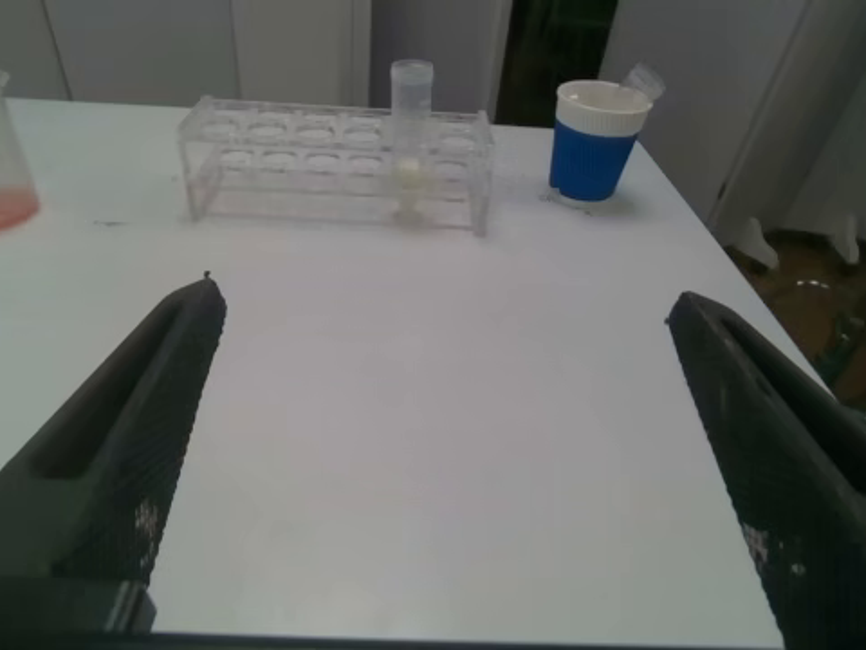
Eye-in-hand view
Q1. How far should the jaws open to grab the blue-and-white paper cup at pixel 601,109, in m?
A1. about 0.063 m

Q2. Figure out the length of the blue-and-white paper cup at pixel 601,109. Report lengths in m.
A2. about 0.101 m

